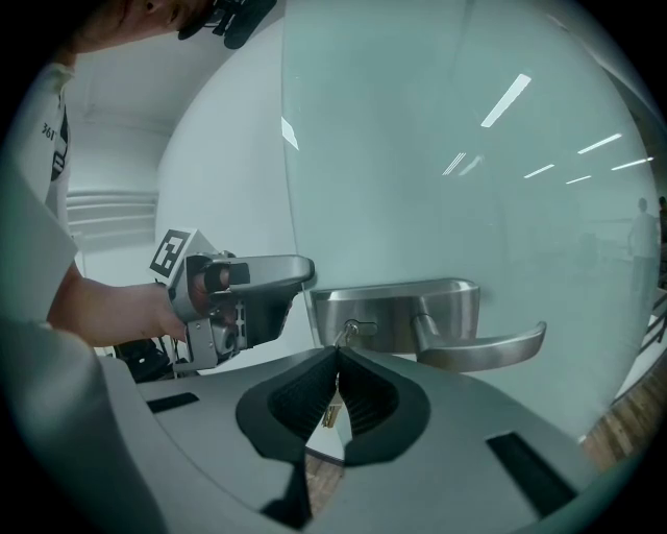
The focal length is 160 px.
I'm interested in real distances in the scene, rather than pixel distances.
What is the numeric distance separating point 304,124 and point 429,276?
24.4 cm

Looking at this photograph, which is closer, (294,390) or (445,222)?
(294,390)

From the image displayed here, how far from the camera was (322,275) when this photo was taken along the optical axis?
0.586ft

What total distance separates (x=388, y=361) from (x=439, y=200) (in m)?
0.158

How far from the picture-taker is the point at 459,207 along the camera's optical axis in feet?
0.438

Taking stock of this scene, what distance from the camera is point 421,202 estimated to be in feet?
0.474

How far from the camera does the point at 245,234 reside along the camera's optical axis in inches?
12.98

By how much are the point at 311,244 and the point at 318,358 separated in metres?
0.125

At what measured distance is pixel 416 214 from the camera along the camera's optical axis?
14.7cm

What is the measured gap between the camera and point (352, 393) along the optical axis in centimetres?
8.4

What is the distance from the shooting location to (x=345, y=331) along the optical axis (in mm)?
158

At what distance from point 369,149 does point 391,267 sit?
0.135 metres

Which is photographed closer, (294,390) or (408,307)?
(294,390)

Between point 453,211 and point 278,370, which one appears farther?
point 453,211

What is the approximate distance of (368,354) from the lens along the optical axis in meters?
0.088

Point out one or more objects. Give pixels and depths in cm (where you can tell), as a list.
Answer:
- brushed-steel lock plate [401,310]: 14.5 cm
- lever handle [490,345]
- small silver key [343,337]

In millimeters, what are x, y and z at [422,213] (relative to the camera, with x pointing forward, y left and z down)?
(145, -90, -56)

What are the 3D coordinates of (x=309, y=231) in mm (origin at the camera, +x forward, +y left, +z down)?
(178, 30, -42)
